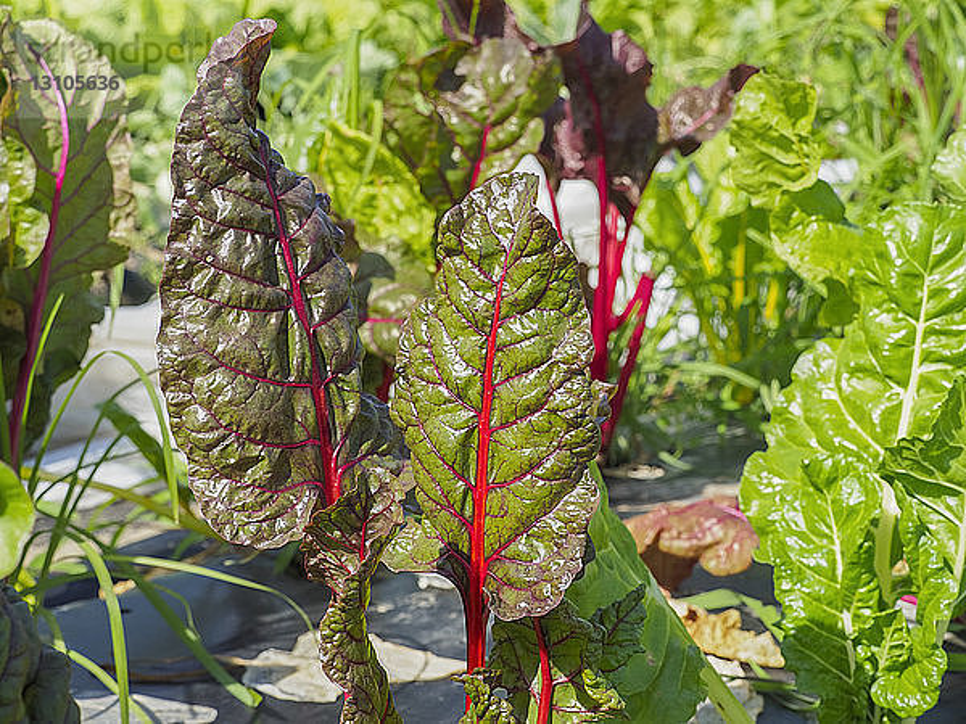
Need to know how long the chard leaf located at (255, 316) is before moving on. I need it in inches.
Roughly 9.6 inches at its longest.
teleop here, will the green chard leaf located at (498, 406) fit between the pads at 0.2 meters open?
yep
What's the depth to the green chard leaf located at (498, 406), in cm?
Somewhere near 70.5 centimeters.
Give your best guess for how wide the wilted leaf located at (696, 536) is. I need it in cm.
It measures about 6.4 centimeters.
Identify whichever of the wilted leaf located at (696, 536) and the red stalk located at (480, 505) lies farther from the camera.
The more distant is the wilted leaf.
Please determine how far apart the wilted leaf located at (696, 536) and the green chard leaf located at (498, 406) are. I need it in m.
0.369 meters or so.
